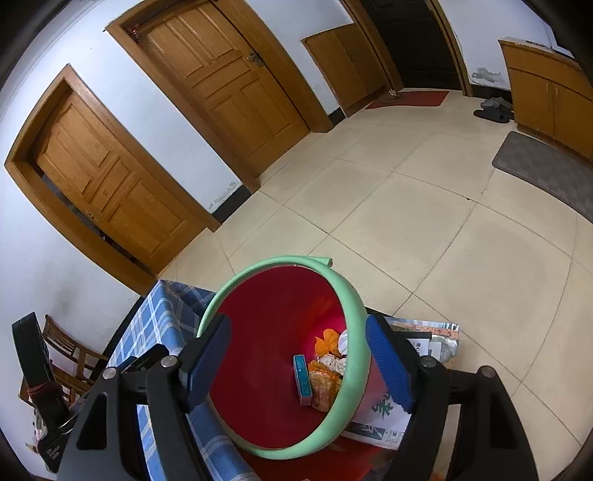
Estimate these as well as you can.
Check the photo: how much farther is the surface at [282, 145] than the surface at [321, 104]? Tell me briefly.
Just about 27 centimeters.
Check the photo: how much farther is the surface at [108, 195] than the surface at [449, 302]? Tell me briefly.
Just about 80 centimeters.
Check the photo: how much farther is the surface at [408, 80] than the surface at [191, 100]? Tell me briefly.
Just about 33 centimeters.
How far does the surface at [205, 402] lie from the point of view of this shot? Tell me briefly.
About 20 centimeters.
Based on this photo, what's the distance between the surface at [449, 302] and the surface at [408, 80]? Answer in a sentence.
I'd say 236 centimeters.
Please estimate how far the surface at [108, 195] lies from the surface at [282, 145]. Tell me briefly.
Best guess: 167 centimeters.
